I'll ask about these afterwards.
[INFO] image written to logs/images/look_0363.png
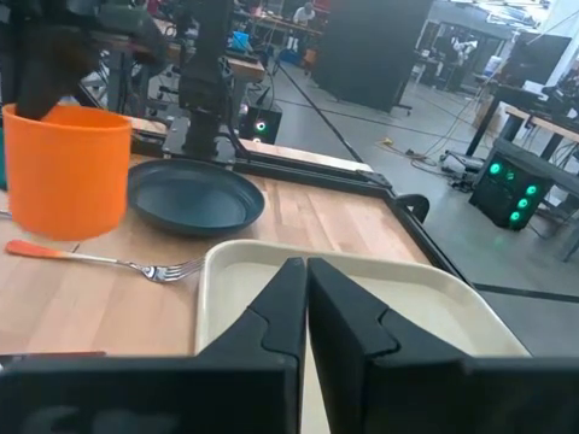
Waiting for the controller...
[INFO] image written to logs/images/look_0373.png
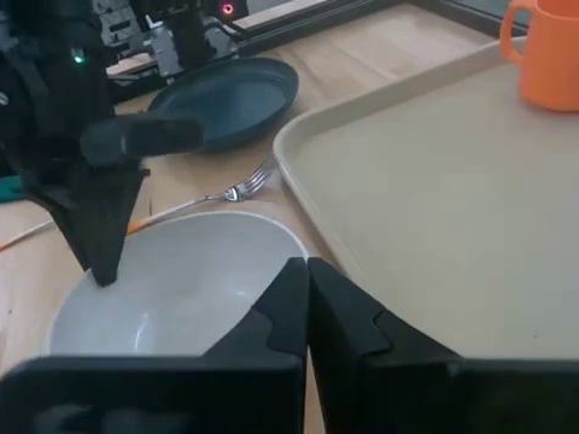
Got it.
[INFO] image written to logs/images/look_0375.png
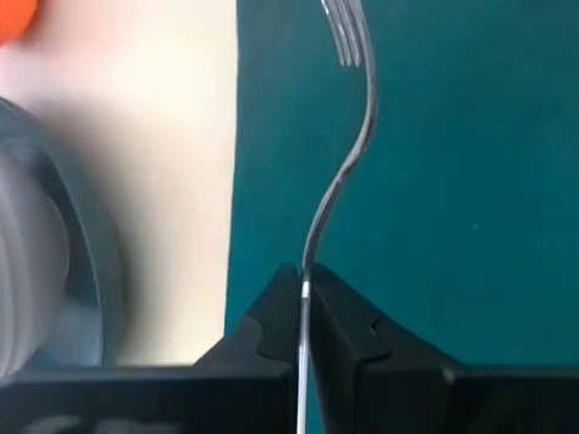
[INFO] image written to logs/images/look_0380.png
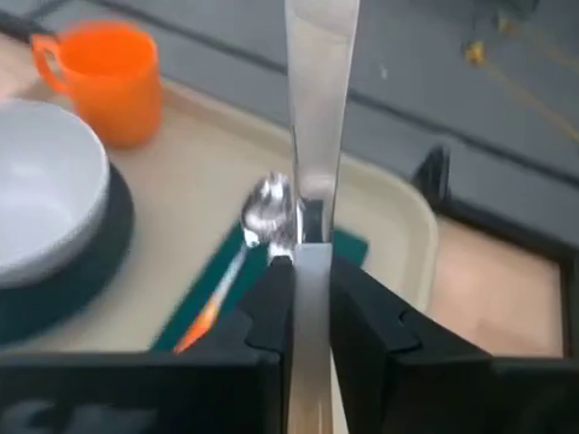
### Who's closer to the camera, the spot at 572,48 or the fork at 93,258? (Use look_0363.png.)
Going with the fork at 93,258.

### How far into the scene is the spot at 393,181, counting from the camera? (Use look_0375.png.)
The camera is 11.8cm from the spot at 393,181.

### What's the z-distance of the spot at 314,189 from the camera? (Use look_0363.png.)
Somewhere near 73.1cm.

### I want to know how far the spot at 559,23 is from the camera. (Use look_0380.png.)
It's roughly 286.9cm from the lens.

